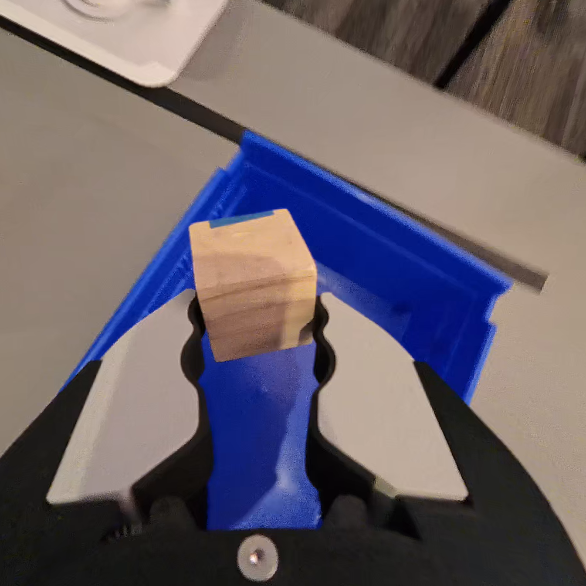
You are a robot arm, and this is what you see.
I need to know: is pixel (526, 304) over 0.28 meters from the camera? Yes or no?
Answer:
Yes
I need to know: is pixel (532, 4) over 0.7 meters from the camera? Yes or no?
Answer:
Yes
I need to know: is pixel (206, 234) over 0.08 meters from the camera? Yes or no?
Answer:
Yes
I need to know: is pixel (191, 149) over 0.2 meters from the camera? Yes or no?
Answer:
Yes
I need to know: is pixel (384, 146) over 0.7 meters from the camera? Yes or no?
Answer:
No
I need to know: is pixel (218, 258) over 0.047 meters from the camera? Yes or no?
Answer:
Yes
